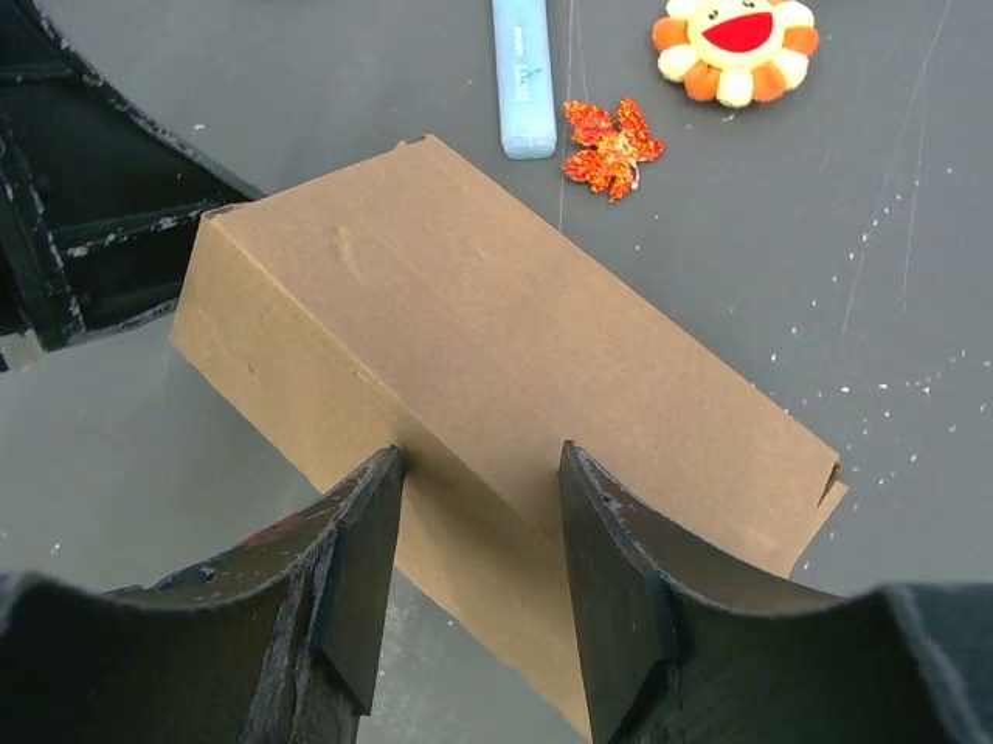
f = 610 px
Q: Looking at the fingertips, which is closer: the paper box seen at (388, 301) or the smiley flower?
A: The paper box
